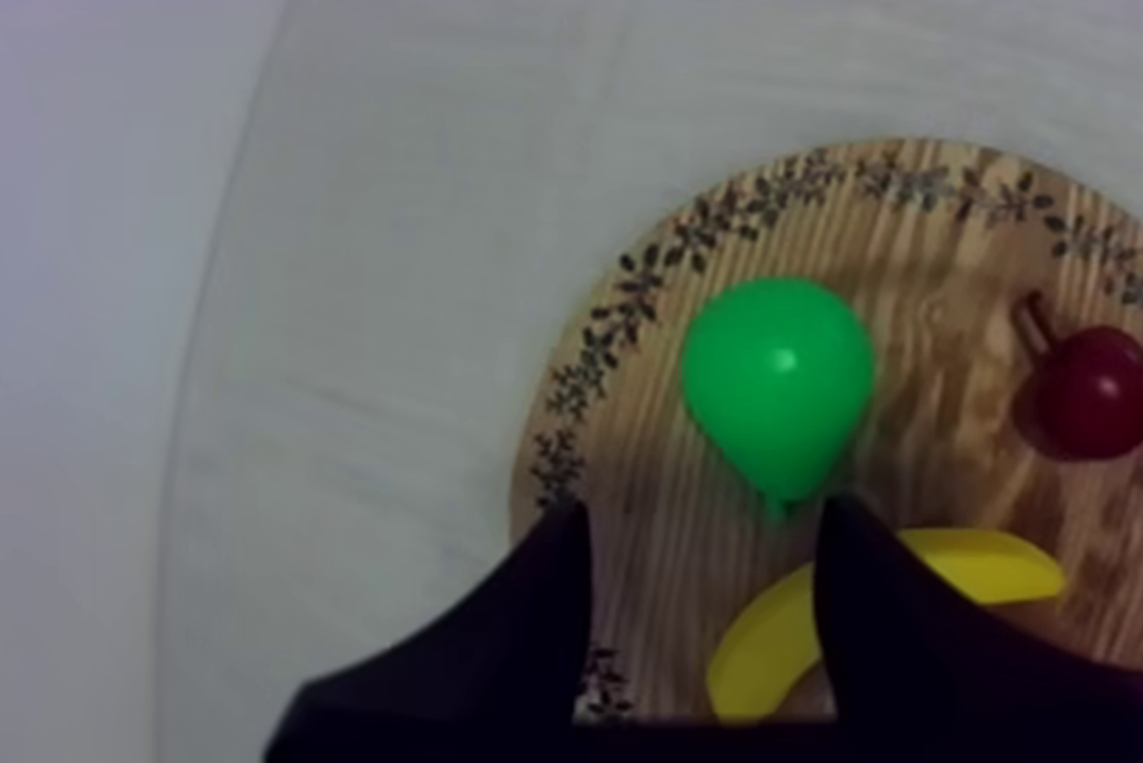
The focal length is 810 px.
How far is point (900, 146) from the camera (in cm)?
31.5
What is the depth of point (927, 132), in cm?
32.1
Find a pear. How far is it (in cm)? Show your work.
Location: (778, 381)
Edge pixels: (719, 296), (843, 455)
Size in pixels = sqrt((843 - 719)^2 + (455 - 296)^2) = 202 px
Physical size ≈ 7.4 cm
Depth = focal length * physical size / size in pixels = 810 * 7.4 / 202 = 29.7 cm
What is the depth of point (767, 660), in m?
0.30
